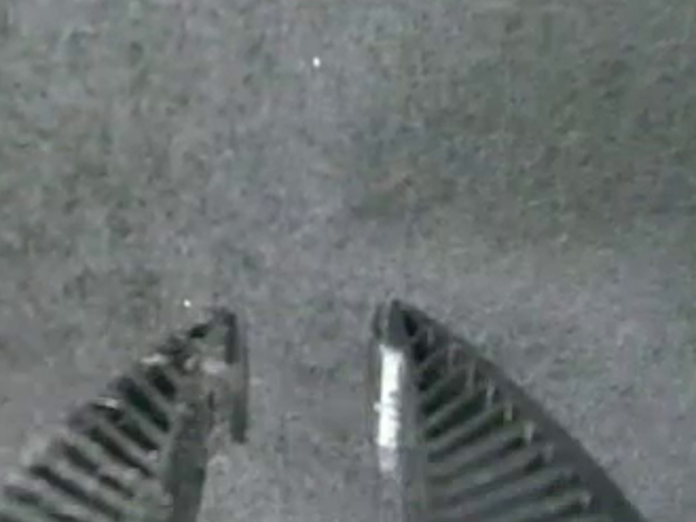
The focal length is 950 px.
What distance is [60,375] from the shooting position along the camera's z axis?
0.502 feet

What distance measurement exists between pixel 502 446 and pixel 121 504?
4.2cm

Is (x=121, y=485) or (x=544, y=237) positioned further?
(x=544, y=237)

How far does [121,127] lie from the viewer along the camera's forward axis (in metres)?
0.131

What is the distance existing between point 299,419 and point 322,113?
5.3 cm

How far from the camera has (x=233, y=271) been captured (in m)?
0.142

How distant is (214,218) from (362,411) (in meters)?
0.041

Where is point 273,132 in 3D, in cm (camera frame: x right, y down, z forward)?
(-1.0, -1.8, 13.0)

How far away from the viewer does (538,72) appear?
0.125 m

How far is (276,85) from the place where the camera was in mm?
127

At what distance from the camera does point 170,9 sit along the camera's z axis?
12.2 cm

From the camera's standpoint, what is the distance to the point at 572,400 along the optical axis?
151 millimetres

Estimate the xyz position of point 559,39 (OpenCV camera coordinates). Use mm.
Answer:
(27, -29, 122)

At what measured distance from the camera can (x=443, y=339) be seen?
0.411 feet

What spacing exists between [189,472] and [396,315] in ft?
0.127

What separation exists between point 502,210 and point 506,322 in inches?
0.75

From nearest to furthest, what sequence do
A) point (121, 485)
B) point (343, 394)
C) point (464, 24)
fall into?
point (121, 485) → point (464, 24) → point (343, 394)

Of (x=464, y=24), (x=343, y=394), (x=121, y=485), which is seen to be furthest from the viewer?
(x=343, y=394)

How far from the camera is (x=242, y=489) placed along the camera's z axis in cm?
16.4

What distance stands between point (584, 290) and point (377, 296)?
0.100ft

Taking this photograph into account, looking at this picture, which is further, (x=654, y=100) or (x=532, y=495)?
(x=654, y=100)

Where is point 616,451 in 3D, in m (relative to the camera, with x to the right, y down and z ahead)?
(0.043, 0.031, 0.156)

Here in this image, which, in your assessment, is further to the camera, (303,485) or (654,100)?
(303,485)
